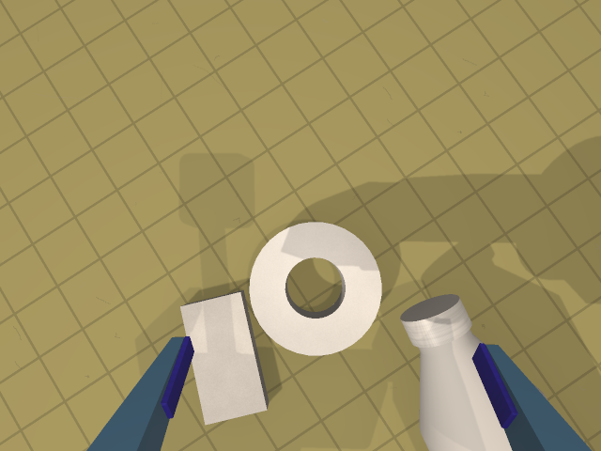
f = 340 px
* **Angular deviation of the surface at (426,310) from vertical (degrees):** 0
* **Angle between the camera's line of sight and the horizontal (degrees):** 86
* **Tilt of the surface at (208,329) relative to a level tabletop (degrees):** 0
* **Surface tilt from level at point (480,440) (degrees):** 33
